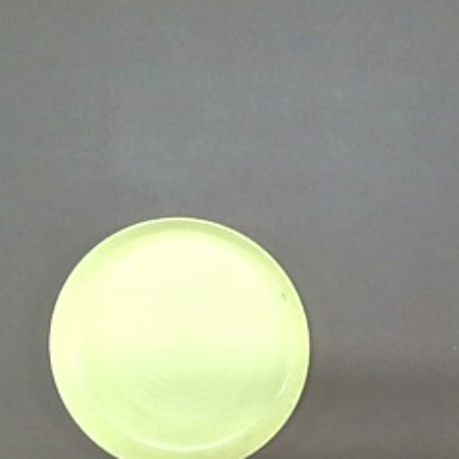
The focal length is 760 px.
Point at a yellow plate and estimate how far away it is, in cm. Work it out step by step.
Position in the image: (179, 347)
Opposite edges: (49, 346), (308, 346)
Apparent size = 308 - 49 = 259 px
Actual size ~ 18.8 cm
Distance from the camera = focal length * actual size / apparent size = 760 * 18.8 / 259 = 55.2 cm
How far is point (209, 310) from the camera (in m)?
0.55
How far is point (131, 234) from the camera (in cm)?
54.2
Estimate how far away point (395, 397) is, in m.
0.56
